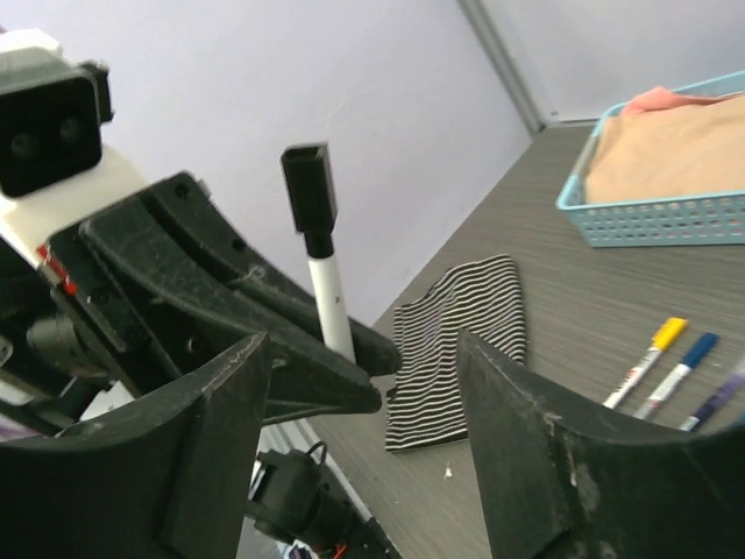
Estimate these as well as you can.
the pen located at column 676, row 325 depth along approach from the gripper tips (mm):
179
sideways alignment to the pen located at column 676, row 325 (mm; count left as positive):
-315
